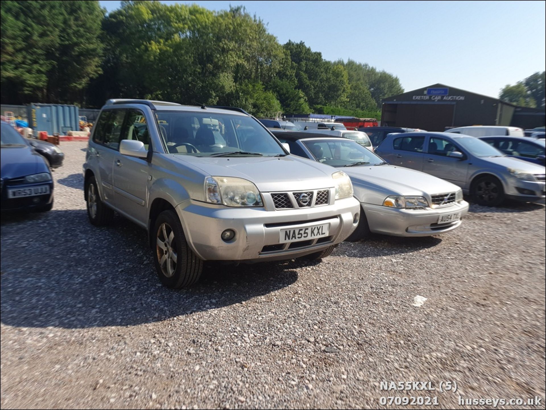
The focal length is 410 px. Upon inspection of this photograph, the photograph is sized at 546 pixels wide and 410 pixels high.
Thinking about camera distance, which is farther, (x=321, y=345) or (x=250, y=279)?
(x=250, y=279)

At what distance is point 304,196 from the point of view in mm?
3572

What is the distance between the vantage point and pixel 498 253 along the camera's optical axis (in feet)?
16.8

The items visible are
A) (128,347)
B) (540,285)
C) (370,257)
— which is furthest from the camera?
(370,257)

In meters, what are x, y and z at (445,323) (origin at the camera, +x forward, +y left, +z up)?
(3.22, -1.37, -0.94)

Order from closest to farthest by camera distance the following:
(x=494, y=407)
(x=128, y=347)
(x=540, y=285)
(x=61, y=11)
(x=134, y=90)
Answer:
(x=494, y=407), (x=128, y=347), (x=540, y=285), (x=61, y=11), (x=134, y=90)

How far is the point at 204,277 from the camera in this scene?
405cm

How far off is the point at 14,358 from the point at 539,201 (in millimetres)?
8711

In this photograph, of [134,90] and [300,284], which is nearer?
[300,284]

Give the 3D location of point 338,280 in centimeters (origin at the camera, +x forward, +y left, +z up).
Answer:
(412, -66, -77)

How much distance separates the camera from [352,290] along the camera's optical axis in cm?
391

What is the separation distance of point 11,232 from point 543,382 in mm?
3459

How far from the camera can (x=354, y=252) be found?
5059 millimetres

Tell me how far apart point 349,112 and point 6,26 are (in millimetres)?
47079

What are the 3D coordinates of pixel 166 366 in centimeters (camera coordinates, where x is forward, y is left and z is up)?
(256, 67, -102)

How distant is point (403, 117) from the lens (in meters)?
38.2

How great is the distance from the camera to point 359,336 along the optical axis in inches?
120

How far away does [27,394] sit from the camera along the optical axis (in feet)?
6.57

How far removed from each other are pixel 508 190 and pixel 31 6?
34.7m

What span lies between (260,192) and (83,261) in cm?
194

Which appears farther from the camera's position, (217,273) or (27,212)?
(217,273)

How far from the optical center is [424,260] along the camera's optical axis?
4.88m

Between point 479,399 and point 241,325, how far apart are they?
166cm
